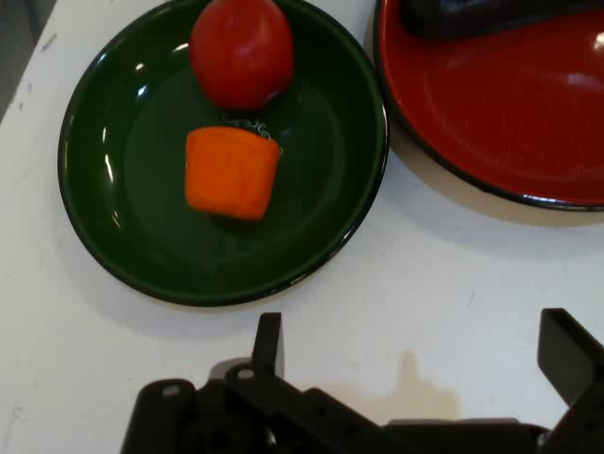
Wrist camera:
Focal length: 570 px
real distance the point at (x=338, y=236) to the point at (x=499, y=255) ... 10.5cm.
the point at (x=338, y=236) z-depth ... 35.5cm.
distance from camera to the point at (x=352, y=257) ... 38.4cm.
